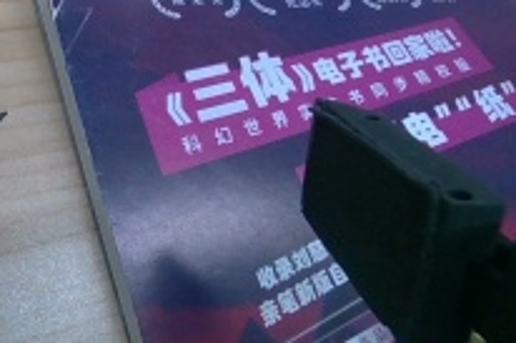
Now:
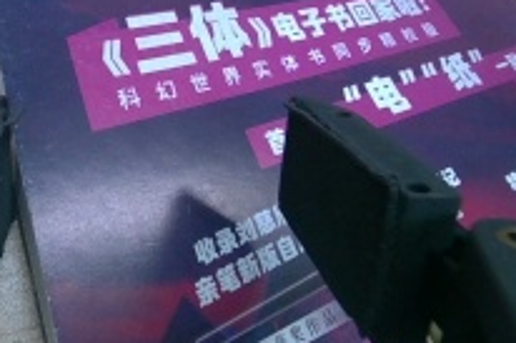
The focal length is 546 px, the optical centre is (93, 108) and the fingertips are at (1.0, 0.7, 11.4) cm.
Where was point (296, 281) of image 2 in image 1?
[348, 303]
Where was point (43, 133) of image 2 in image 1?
[122, 180]
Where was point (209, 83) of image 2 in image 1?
[260, 127]
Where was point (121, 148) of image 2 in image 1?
[188, 190]
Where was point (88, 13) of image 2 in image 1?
[152, 70]
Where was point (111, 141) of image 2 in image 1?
[179, 183]
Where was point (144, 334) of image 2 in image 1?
out of view
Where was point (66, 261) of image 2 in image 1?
[149, 289]
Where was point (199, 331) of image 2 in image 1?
out of view
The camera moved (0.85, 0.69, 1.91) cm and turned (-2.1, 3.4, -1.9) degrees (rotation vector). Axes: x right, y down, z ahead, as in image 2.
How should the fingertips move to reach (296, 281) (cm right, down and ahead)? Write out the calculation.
Match in image 1: (348, 303)
Lens distortion: small
Corrected for the turn = (348, 303) rotated by (2.1, -3.4, 1.9) degrees = (301, 284)
Parallax in x = 301 − 296 = 5 px, too small to triangulate
Depth ≈ 9.7 cm
Right of the camera = (x − centre x) × depth ÷ focal length = (296 − 93) × 9.7 ÷ 546 = 3.6 cm
Down from the camera = (y − centre y) × depth ÷ focal length = (281 − 108) × 9.7 ÷ 546 = 3.1 cm
From the fingertips = (right, down, depth) − fingertips = (3.6, 3.1, 9.7) − (1.0, 0.7, 11.4) = (2.6, 2.4, -1.7) cm
If I closed now, would that point be between the fingertips? maybe
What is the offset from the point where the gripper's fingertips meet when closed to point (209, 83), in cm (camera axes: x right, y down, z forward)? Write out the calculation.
Match in image 1: (260, 127)
Lens distortion: small
Corrected for the turn = (260, 127) rotated by (2.1, -3.4, 1.9) degrees = (225, 112)
Parallax in y = 112 − 83 = 29 px
Pixels from centre = 112 − 108 = 4 px
Depth = (focal length × move down − pixels from centre × move ahead) ÷ parallax = (546 × 0.69 − 4 × 1.91) ÷ 29 = (376.74 − 7.64) ÷ 29 = 369.1 ÷ 29 = 12.7 cm
Right of the camera = (x − centre x) × depth ÷ focal length = (209 − 93) × 12.7 ÷ 546 = 2.7 cm
Down from the camera = (y − centre y) × depth ÷ focal length = (83 − 108) × 12.7 ÷ 546 = -0.6 cm
From the fingertips = (right, down, depth) − fingertips = (2.7, -0.6, 12.7) − (1.0, 0.7, 11.4) = (1.7, -1.3, 1.3) cm
If I closed now, would that point be between the fingertips? no
